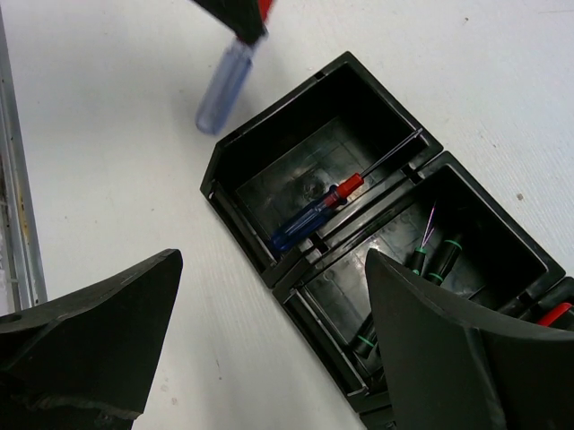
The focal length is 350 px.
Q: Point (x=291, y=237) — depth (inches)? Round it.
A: 13 inches.
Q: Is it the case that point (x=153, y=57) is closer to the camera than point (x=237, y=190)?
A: No.
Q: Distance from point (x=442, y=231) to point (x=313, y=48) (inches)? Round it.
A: 10 inches.
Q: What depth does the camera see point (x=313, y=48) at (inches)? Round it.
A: 16 inches.
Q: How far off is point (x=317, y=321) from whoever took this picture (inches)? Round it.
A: 11 inches.
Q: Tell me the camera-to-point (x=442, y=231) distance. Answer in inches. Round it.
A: 13 inches.
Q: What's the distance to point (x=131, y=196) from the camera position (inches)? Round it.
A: 15 inches.
